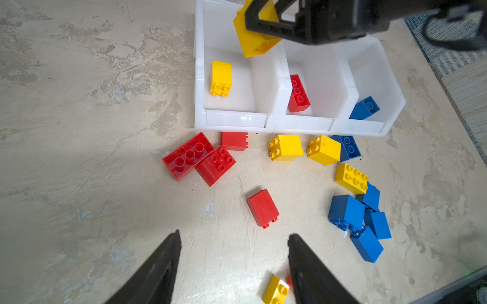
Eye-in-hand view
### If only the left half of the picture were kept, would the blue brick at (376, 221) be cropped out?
Yes.

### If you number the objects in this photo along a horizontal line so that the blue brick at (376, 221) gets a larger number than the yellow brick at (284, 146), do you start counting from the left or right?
Left.

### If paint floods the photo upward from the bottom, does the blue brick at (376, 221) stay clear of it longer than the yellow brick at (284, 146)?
No.

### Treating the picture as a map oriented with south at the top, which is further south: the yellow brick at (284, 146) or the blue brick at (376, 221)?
The yellow brick.

